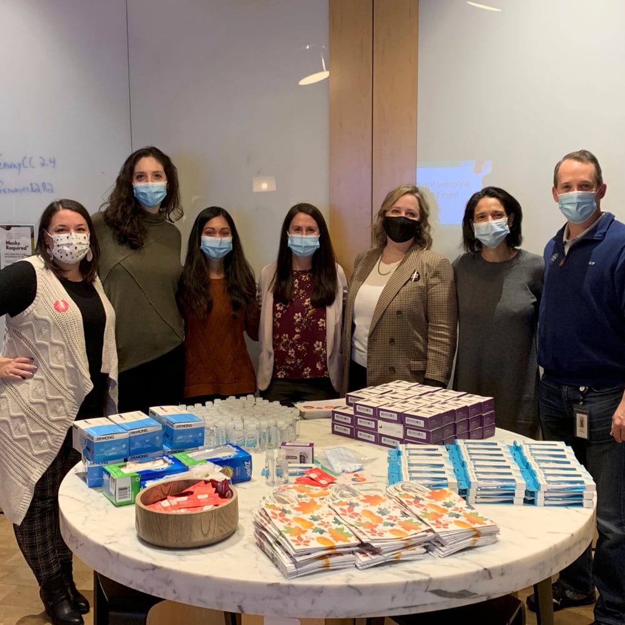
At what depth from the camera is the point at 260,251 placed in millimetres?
3570

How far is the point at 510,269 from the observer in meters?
2.67

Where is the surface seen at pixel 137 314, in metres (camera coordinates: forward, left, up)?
(2.84, 0.80, -0.01)

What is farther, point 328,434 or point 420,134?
point 420,134

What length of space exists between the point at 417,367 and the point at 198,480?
1577mm

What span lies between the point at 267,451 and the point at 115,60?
2.80 metres

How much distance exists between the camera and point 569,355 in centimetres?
232

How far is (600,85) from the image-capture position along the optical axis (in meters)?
2.91

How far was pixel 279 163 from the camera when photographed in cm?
348

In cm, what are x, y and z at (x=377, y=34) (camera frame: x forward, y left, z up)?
(324, -34, 145)

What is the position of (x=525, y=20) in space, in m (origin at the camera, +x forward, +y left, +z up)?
(3.03, -1.04, 1.42)

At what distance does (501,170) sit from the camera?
3.15m

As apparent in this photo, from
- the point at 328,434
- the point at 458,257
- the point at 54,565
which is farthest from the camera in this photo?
the point at 458,257

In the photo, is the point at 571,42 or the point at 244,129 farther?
the point at 244,129

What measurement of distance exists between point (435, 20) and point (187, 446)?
2.53m

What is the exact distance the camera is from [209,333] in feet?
9.74

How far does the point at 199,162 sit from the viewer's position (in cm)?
357

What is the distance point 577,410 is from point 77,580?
2269 millimetres

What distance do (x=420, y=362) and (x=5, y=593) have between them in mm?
2075

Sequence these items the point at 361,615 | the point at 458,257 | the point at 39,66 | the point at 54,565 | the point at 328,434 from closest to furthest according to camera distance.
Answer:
the point at 361,615, the point at 328,434, the point at 54,565, the point at 458,257, the point at 39,66

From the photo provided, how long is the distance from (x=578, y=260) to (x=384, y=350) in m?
0.91

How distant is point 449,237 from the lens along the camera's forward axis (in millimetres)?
3295
